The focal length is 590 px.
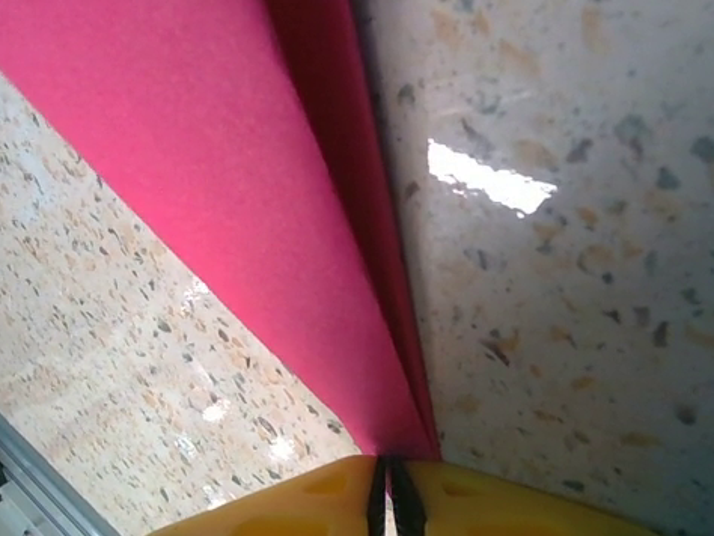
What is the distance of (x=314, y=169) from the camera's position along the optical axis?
6.8cm

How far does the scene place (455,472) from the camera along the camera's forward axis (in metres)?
0.081

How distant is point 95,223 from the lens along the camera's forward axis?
12.3 cm

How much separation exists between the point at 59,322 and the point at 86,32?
4.24 inches

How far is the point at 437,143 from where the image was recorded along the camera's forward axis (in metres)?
0.063

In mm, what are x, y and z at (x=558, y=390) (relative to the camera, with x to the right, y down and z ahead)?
(23, 14, 67)

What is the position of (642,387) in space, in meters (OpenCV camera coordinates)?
(0.030, 0.012, 0.059)

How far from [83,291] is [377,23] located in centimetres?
11.1

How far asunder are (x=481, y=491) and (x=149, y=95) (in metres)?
0.066

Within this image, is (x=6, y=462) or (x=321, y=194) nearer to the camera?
(x=321, y=194)

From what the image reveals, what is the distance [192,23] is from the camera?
66 mm

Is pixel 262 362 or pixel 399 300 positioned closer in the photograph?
pixel 399 300

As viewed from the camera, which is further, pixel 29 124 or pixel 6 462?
pixel 6 462

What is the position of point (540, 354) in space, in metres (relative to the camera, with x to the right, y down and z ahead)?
(0.021, 0.010, 0.066)

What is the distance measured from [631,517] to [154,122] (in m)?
0.078

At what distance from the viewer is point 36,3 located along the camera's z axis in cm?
8.1

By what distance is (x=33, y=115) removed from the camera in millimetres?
120

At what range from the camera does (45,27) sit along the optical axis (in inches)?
3.25

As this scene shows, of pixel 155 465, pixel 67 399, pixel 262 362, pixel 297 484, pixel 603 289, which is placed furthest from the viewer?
pixel 67 399

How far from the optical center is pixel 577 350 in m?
0.062

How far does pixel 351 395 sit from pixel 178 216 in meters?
0.037

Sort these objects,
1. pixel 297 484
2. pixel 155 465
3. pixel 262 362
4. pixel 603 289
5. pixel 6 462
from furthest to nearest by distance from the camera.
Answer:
pixel 6 462 → pixel 155 465 → pixel 262 362 → pixel 297 484 → pixel 603 289
